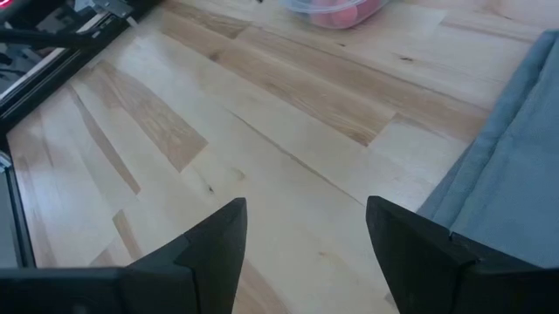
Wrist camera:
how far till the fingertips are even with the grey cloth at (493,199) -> 6.7 cm.
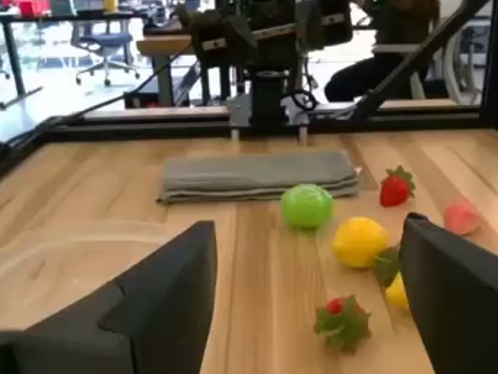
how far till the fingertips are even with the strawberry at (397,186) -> 37.6 cm.
